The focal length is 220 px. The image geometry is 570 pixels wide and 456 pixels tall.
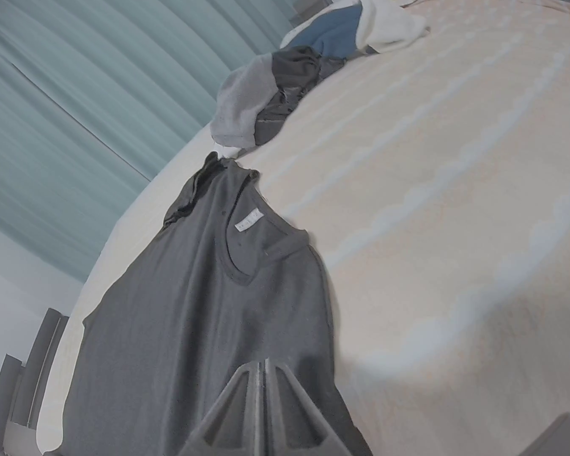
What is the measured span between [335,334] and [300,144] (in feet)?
0.785

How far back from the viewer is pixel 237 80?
1.226ft

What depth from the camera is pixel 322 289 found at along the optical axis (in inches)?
5.32

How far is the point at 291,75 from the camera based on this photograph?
1.254 feet

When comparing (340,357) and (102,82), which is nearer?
(340,357)

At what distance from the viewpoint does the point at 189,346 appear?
0.531 feet

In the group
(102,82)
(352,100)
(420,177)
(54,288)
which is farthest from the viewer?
(54,288)

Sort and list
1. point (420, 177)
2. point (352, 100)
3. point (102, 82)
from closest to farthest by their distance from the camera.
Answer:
point (420, 177), point (352, 100), point (102, 82)

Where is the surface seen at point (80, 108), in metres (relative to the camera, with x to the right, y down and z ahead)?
(-1.393, -0.901, 1.058)

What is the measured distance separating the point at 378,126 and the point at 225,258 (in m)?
0.208

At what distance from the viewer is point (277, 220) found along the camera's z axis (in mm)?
194

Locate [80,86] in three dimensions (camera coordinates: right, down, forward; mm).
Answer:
(-1340, -1026, 978)

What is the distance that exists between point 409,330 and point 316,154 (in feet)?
0.657

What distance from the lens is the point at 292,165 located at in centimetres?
26.2

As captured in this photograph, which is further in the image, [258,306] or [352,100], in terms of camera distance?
[352,100]

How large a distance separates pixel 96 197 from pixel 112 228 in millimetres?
331

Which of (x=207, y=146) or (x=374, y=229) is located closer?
(x=374, y=229)

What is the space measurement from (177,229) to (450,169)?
1.226 ft

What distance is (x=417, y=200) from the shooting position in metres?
0.139

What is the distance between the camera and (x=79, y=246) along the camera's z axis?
5.420 ft

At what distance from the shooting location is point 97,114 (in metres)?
1.133

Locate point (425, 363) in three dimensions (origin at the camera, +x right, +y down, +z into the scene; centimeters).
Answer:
(6.6, 5.9, 8.1)

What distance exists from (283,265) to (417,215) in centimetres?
9.7
